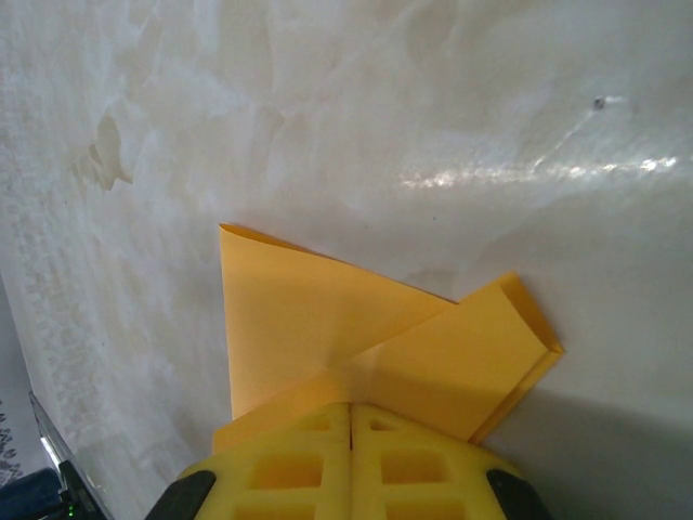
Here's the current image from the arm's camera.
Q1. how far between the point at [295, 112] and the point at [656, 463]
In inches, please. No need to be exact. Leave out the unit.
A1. 3

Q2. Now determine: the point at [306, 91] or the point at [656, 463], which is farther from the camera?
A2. point at [306, 91]

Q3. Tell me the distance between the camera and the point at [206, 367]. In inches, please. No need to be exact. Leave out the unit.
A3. 6

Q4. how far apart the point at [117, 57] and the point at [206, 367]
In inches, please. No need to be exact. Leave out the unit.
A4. 4

